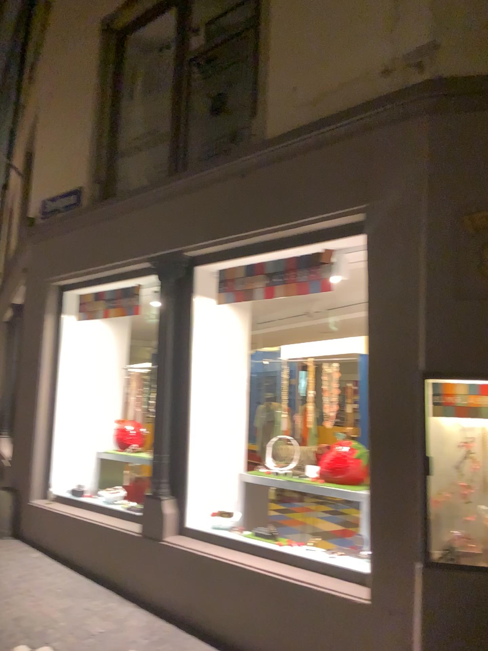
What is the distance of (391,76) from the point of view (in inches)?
130

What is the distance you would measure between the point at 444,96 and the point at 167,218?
2336 mm

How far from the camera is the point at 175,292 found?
455 centimetres

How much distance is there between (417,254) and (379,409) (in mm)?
908

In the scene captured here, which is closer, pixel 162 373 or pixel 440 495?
pixel 440 495

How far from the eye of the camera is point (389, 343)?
10.2 ft

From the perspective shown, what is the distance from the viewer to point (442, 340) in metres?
2.87

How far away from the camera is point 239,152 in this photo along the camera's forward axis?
4.05 m

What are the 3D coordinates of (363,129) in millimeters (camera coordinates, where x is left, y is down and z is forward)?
(-752, -1179, 3377)

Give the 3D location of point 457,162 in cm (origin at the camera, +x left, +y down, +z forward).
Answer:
(-120, -87, 302)

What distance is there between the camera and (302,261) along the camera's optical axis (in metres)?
3.93

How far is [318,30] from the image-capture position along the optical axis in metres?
3.72

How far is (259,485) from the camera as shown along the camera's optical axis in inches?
173

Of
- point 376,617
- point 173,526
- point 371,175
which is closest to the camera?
point 376,617

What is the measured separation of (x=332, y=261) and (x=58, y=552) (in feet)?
11.9

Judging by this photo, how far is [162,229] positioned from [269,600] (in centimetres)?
290

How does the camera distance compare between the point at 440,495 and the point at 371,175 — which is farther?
the point at 371,175

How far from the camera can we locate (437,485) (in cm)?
285

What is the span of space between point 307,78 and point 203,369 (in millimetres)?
2419

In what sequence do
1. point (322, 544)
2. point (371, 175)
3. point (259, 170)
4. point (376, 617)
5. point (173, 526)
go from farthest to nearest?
point (173, 526) > point (259, 170) > point (322, 544) > point (371, 175) > point (376, 617)

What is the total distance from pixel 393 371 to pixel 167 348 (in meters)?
2.06

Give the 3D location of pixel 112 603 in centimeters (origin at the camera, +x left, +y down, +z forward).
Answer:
(100, 216, 411)

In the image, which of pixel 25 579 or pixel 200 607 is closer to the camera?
pixel 200 607
